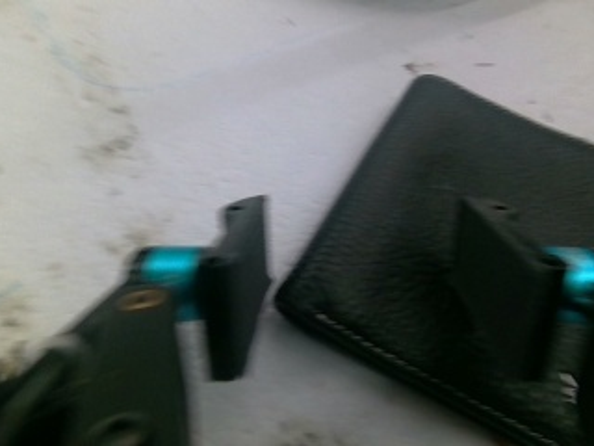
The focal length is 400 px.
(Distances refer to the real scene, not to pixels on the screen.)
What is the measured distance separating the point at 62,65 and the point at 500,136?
0.545 feet

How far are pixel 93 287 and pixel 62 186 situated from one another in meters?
0.038

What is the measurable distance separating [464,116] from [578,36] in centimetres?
10.2

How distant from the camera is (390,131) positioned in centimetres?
14.4

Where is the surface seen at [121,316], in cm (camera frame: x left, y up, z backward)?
(2.7, -1.4, -6.3)

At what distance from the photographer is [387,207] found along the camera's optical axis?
124 mm

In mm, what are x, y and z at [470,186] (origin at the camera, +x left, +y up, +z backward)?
(-55, 11, -124)

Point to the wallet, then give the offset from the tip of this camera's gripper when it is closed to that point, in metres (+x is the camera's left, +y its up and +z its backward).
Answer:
(509,158), offset (-0.054, 0.029, -0.019)

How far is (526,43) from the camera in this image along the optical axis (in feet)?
0.598

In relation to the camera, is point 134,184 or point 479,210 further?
point 134,184

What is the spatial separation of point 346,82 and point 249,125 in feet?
0.148

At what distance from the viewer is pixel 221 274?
0.073 metres

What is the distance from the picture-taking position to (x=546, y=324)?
0.065 metres

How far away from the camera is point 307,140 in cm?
14.5

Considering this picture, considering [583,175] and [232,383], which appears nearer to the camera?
[232,383]

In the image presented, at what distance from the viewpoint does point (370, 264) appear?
0.382 ft

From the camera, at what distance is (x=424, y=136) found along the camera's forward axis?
138mm

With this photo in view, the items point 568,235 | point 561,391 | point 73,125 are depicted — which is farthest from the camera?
point 73,125
